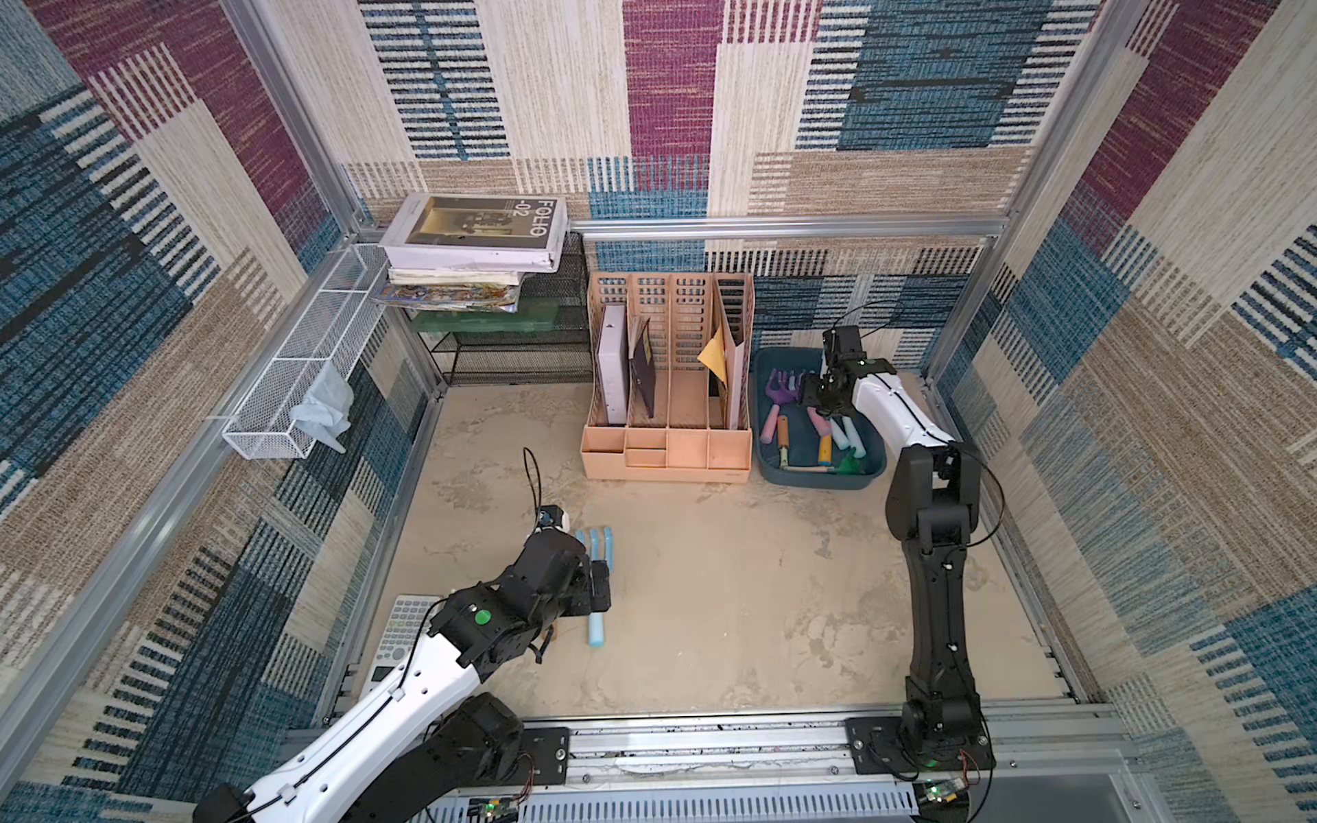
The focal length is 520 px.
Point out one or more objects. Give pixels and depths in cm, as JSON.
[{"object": "green trowel wooden handle", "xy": [782, 424], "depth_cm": 111.9}, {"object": "pink plastic desk organizer", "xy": [672, 353], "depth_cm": 119.8}, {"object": "dark thin book", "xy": [644, 361], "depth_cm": 114.1}, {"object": "black mesh wire shelf", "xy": [548, 330], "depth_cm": 96.3}, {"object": "white book in organizer", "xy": [614, 352], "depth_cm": 98.4}]
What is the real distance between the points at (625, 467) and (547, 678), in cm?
39.2
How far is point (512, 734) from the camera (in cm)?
66.6
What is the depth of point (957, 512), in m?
0.647
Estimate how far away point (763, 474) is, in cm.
104.4
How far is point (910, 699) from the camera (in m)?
0.691
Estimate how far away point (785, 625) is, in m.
0.871
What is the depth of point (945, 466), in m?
0.675
